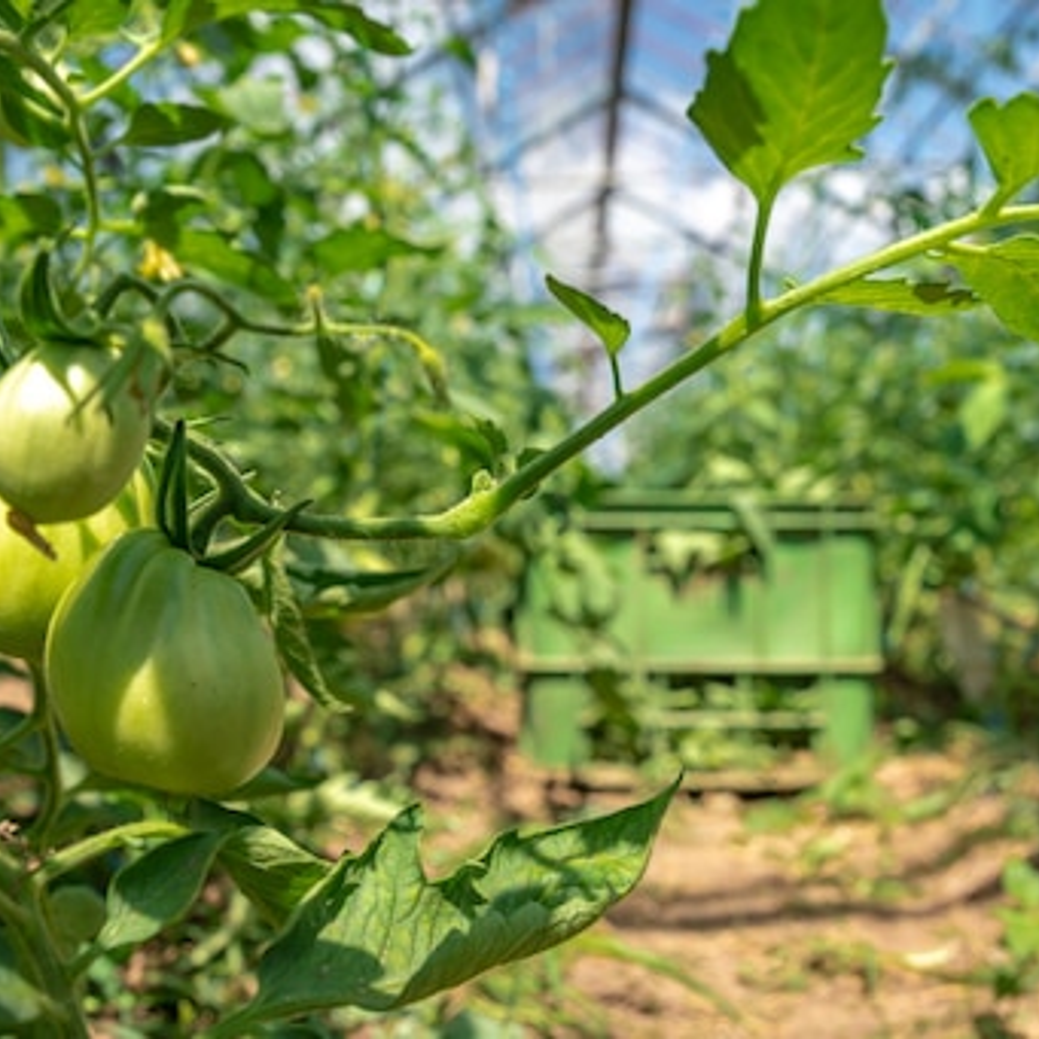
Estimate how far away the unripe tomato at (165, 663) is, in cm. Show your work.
Edge pixels: (158, 531), (158, 791)
Physical span ≈ 7.6 cm
Span in pixels = 791 - 531 = 260 px
Focal length ≈ 1510 px
Depth = focal length × physical span / span in pixels = 1510 × 7.6 / 260 = 44.1 cm
